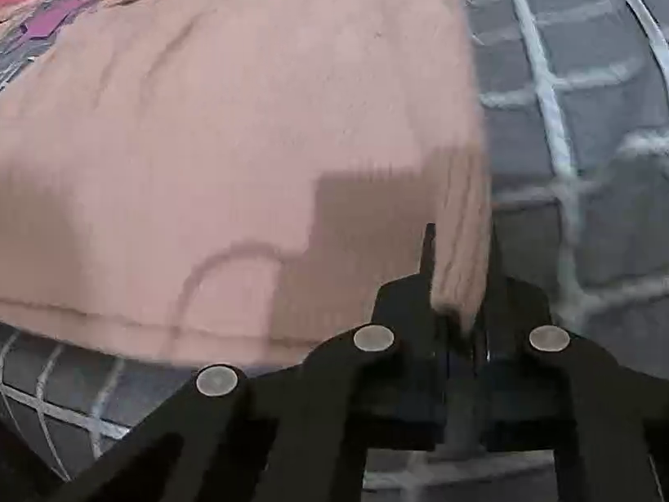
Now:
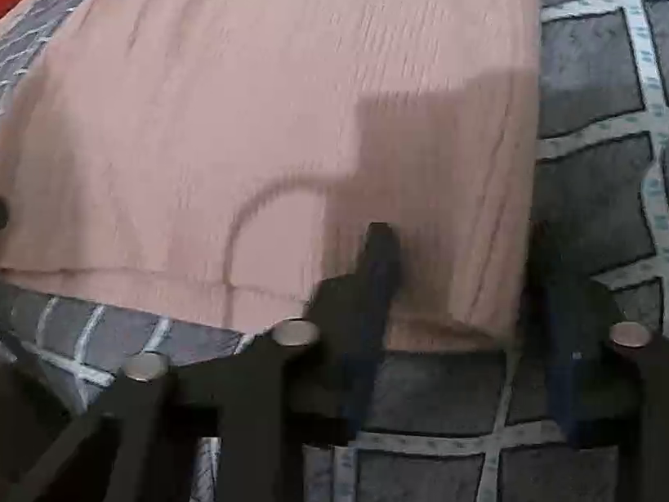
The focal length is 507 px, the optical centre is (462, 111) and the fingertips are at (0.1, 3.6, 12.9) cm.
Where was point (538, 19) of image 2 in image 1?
[466, 102]
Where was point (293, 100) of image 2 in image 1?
[252, 166]
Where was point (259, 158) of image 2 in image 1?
[215, 220]
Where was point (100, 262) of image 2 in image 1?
[60, 305]
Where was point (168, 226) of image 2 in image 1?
[127, 279]
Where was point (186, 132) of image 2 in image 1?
[152, 189]
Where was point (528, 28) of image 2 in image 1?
[458, 111]
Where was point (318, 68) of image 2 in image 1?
[273, 139]
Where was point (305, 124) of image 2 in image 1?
[259, 192]
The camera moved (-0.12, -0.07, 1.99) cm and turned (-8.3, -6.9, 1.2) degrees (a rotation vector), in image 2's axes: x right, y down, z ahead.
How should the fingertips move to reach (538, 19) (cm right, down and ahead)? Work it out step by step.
Same point in image 1: (466, 102)
Lens distortion: too large to triangulate
Depth by eye: about 14.1 cm
Right of the camera = (x - centre x) * depth / focal length = (538 - 462) * 14.1 / 507 = 2.1 cm
Down from the camera = (y - centre y) * depth / focal length = (19 - 111) * 14.1 / 507 = -2.6 cm
From the fingertips = (right, down, depth) - fingertips = (2.1, -2.6, 14.1) - (0.1, 3.6, 12.9) = (2.0, -6.2, 1.2) cm
Between the fingers? no
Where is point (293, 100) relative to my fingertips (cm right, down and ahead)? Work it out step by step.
Same point in image 1: (252, 166)
Lens distortion: too large to triangulate
Depth by eye: about 14.9 cm
Right of the camera: about -5.2 cm
Down from the camera: about -0.4 cm
From the fingertips = (right, down, depth) - fingertips = (-5.2, -0.4, 14.9) - (0.1, 3.6, 12.9) = (-5.3, -4.0, 2.0) cm
Between the fingers? no
